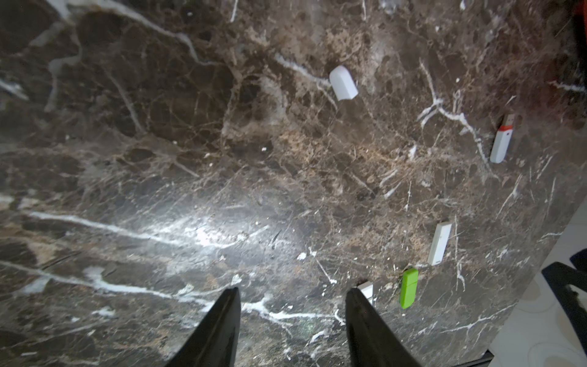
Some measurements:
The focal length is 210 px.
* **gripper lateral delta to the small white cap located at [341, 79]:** right by 0.035 meters
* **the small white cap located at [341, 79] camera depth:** 0.144 meters
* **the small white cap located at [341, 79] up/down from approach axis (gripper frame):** up by 0.084 meters
